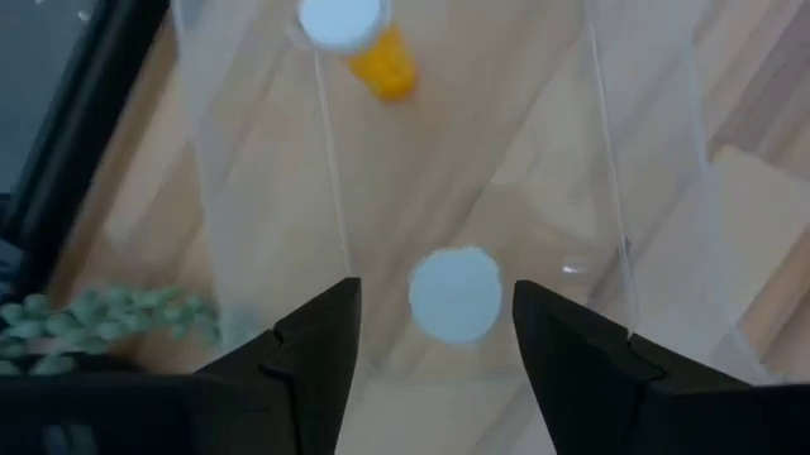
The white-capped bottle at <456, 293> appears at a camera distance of 11.2 centimeters.
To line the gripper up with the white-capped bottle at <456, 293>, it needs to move 0.3 centimeters to the right.
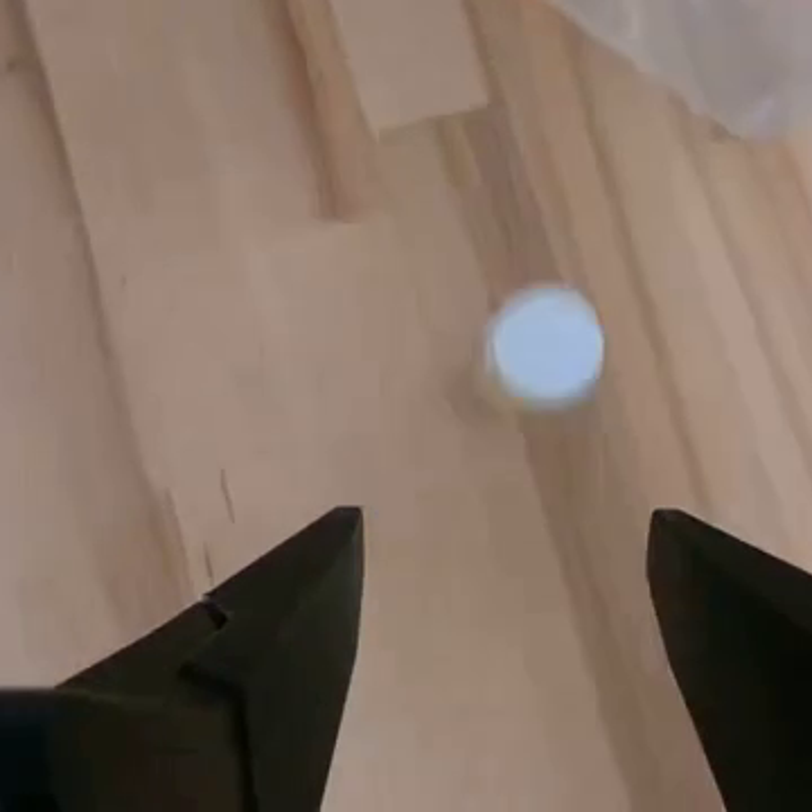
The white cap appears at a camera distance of 17.1 centimeters.
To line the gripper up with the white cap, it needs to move 1.1 centimeters to the right.
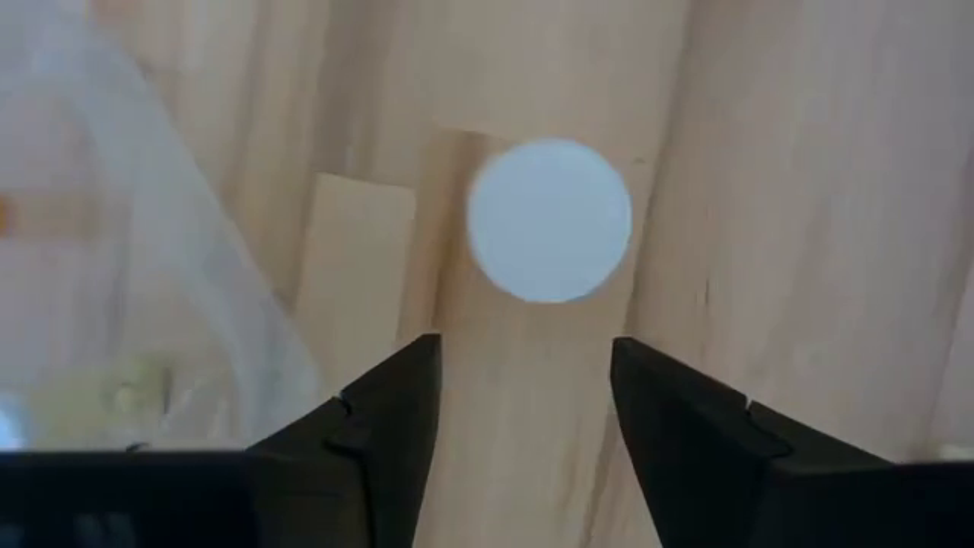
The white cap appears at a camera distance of 13.6 centimeters.
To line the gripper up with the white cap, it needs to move 0.6 centimeters to the right.
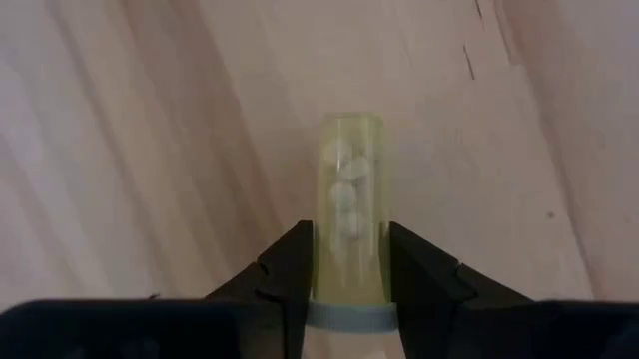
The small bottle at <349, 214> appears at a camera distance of 9.5 centimeters.
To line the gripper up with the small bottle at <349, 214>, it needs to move 0.2 centimeters to the left.
